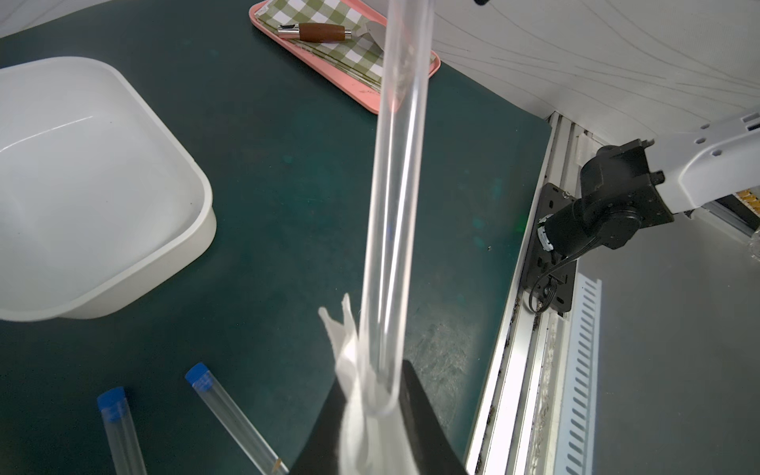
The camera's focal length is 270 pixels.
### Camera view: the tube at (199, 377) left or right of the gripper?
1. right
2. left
2. left

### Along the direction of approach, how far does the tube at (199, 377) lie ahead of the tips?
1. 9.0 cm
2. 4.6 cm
1. 9.0 cm

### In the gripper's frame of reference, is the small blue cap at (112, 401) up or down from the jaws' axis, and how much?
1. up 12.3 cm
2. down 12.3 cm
2. down 12.3 cm

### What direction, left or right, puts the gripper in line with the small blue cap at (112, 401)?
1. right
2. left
2. left

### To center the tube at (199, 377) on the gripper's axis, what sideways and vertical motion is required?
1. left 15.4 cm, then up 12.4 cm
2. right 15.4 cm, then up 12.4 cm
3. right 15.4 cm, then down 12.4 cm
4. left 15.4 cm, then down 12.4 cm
4. left 15.4 cm, then down 12.4 cm

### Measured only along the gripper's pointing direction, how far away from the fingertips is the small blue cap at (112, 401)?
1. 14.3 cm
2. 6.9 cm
2. 6.9 cm

